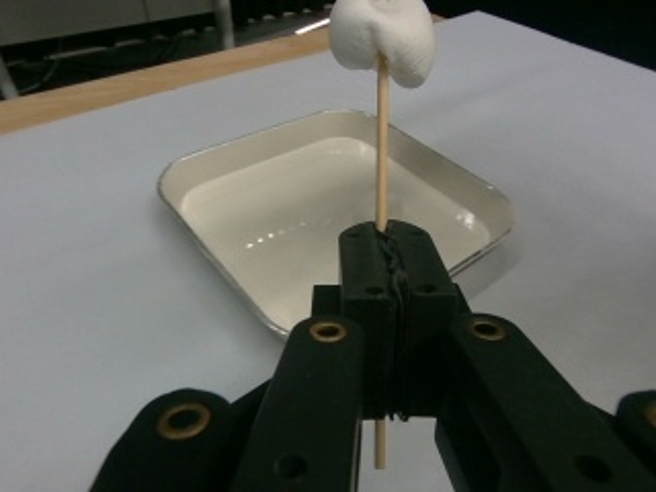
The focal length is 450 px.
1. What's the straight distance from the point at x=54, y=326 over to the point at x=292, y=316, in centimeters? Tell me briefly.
~10.2 centimetres
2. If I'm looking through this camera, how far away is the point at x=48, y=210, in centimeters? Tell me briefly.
Roughly 24.6 centimetres.
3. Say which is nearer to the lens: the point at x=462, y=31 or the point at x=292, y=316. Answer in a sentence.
The point at x=292, y=316 is closest.
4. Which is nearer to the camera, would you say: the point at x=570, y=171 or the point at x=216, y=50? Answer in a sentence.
Pretty sure it's the point at x=570, y=171.
